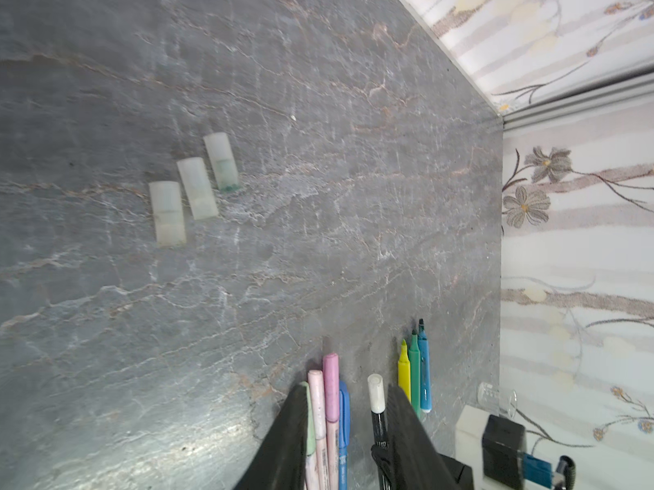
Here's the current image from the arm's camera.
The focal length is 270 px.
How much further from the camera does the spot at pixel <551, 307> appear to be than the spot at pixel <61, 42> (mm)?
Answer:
approximately 464 mm
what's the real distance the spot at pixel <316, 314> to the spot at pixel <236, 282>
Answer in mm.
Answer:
approximately 83 mm
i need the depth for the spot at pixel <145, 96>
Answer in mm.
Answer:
approximately 173 mm
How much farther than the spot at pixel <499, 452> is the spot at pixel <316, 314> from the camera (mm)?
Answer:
approximately 74 mm
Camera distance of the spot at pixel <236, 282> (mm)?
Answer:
approximately 210 mm
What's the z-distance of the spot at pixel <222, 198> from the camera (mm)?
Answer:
approximately 202 mm
